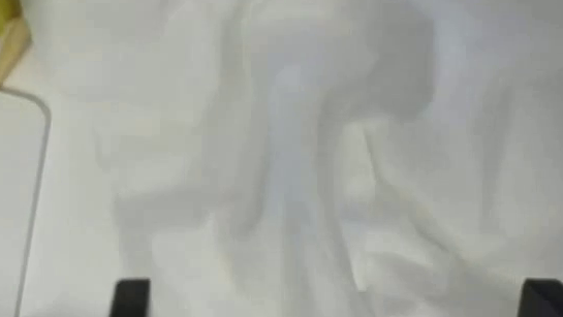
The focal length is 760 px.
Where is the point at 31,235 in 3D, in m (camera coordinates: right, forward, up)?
(-0.084, 0.246, -0.026)

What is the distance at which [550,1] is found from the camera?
21.6 centimetres

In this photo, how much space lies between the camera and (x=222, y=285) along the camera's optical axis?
254mm

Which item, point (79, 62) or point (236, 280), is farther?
point (236, 280)

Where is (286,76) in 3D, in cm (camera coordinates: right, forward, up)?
(0.1, 22.5, 2.3)

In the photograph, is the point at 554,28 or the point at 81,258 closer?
the point at 554,28

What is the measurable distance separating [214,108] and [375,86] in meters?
0.047

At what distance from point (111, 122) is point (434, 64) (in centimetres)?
9.6

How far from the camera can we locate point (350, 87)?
226 mm

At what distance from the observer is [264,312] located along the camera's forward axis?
257 millimetres

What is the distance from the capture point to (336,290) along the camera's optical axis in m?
0.253

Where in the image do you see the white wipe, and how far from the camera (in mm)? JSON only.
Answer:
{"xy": [309, 143], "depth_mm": 233}

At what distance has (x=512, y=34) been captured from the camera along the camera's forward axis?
0.220 m

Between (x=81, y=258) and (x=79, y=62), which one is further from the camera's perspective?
(x=81, y=258)

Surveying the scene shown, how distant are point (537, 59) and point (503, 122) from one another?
0.020 m

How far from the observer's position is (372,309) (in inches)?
10.07

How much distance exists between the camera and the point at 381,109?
0.229 meters

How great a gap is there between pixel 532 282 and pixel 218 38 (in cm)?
10.9
